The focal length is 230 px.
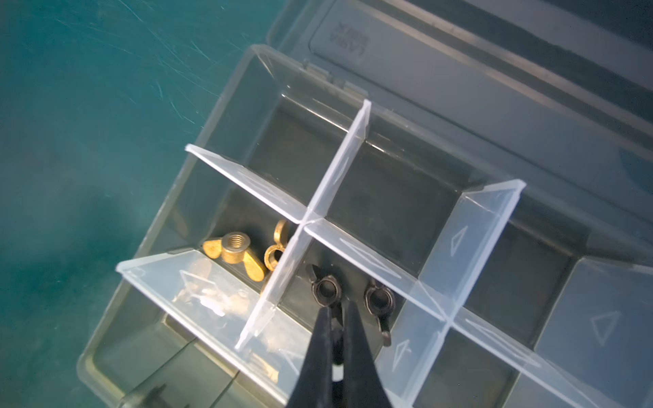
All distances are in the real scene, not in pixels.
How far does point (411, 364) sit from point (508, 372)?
8.4cm

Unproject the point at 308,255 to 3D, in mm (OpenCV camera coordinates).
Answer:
(-11, 37, 158)

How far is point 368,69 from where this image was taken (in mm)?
159

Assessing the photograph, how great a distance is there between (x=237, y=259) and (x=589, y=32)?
259 millimetres

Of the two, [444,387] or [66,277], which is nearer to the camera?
[444,387]

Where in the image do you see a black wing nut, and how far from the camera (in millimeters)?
(326,291), 147 millimeters

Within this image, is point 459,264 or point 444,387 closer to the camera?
point 459,264

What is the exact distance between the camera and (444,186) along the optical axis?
14.9cm

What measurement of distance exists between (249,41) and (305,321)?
0.652 feet

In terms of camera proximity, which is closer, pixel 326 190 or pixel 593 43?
pixel 326 190

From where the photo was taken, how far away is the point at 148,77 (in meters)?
0.191

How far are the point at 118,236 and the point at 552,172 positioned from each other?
312mm

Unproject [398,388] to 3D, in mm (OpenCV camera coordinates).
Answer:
(33, 80, 103)

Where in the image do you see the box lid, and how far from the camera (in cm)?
(495,70), 14.8 cm

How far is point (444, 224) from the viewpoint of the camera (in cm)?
14.8

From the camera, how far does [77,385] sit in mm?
179

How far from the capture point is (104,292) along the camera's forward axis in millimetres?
182

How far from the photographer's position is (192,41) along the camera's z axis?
187 mm

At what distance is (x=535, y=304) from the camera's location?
0.138 meters
